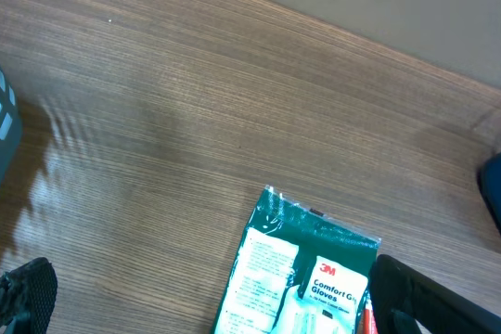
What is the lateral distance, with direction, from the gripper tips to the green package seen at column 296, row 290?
Right 7.8 centimetres.
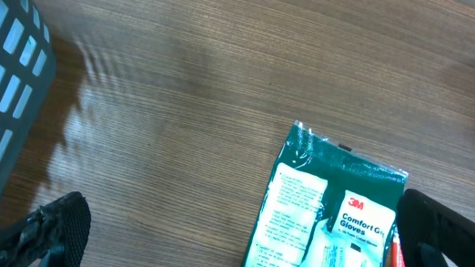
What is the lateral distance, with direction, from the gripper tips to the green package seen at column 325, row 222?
Right 7.8 centimetres.
